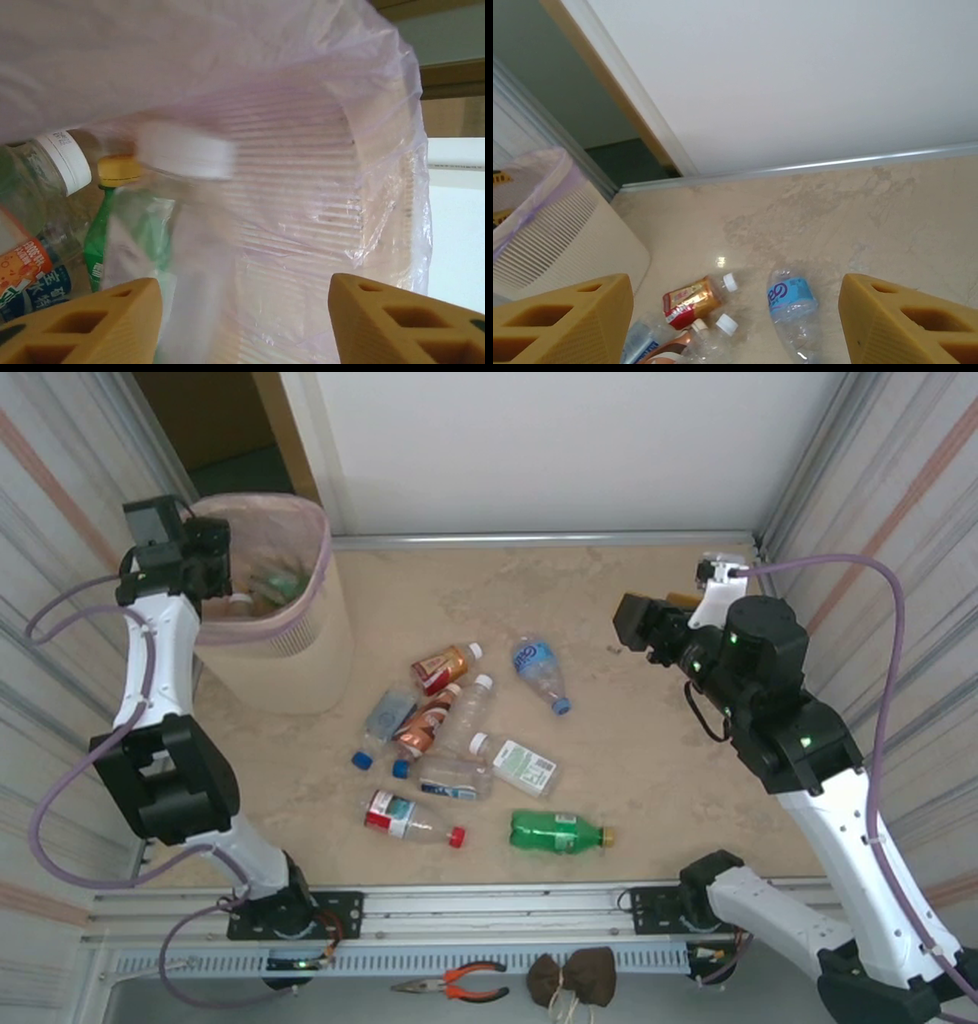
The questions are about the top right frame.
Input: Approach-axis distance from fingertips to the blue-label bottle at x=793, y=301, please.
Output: 0.24m or so.
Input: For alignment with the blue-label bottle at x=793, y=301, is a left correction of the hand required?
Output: No.
